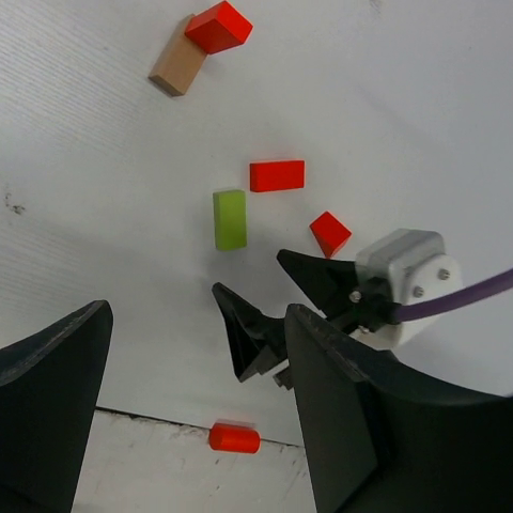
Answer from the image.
If the red block at 330,234 were stacked directly on top of the tan block at 179,64, which way would the red block at 330,234 have to shift sideways in the image: left or right? left
If the tan block at 179,64 slides left in the image, does the sideways gap between it and the red block at 330,234 get smaller? no
